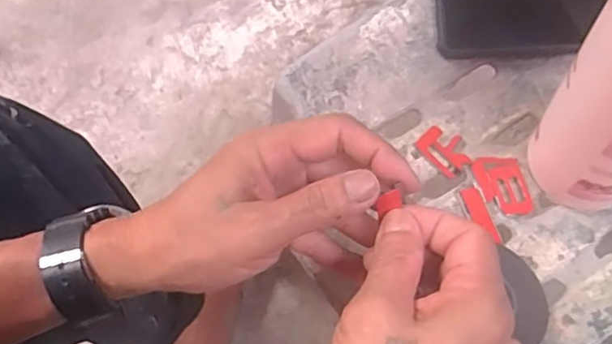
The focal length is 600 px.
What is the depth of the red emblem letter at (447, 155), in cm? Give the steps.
Opposite edges: (425, 131), (462, 168)
Actual size ~ 3.8 cm
Size in the image = sqrt((462 - 425)**2 + (168 - 131)**2) = 52 px
Distance from the camera = focal length * actual size / size in the image = 600 * 3.8 / 52 = 43.8 cm
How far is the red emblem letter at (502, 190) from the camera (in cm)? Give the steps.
Opposite edges: (489, 156), (517, 215)
Actual size ~ 4.7 cm
Size in the image = sqrt((517 - 489)**2 + (215 - 156)**2) = 65 px
Distance from the camera = focal length * actual size / size in the image = 600 * 4.7 / 65 = 43.4 cm
